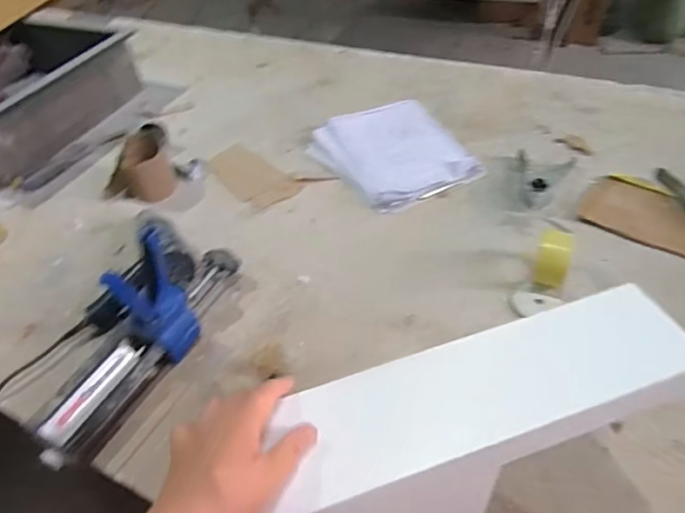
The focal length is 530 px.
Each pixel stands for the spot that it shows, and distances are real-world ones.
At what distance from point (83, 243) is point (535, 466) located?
0.840 metres

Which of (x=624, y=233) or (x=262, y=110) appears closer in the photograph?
(x=624, y=233)

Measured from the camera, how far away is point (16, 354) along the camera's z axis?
0.806m

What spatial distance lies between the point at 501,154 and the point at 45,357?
875 millimetres

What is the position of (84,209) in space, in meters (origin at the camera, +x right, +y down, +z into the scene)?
(-0.518, -0.094, 1.043)

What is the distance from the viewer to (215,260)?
860mm

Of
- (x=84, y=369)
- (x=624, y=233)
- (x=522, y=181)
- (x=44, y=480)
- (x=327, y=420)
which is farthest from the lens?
(x=44, y=480)

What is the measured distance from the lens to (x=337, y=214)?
975 mm

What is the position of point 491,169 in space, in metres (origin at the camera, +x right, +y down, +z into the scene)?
(0.280, -0.164, 1.013)

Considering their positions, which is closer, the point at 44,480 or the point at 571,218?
the point at 571,218

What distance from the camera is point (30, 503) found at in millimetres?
1378

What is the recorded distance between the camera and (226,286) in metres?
0.864

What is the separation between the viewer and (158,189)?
1057 millimetres

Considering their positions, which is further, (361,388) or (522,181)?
(522,181)

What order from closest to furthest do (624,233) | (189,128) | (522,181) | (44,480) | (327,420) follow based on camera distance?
(327,420)
(624,233)
(522,181)
(189,128)
(44,480)

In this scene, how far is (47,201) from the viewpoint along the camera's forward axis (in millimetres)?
1072

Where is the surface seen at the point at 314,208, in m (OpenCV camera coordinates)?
(-0.053, -0.091, 0.995)

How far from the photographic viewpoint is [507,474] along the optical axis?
2.038 ft

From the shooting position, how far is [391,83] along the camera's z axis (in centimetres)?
128.1

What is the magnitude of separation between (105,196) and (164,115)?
28.9 centimetres

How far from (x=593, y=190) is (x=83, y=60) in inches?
43.69

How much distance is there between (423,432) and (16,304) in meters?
0.760

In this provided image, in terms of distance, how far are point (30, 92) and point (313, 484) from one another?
109.7cm
